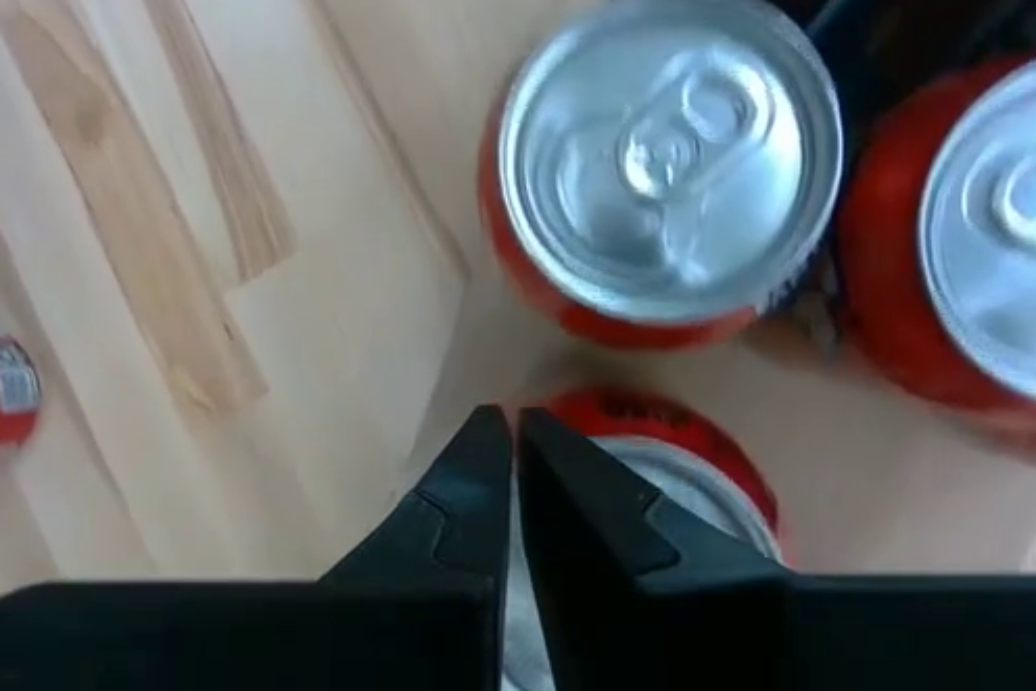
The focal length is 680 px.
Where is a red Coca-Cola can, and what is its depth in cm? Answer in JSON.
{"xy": [986, 213], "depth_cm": 10.4}
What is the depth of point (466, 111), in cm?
28.2
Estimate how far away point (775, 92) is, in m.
0.11
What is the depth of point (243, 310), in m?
0.30
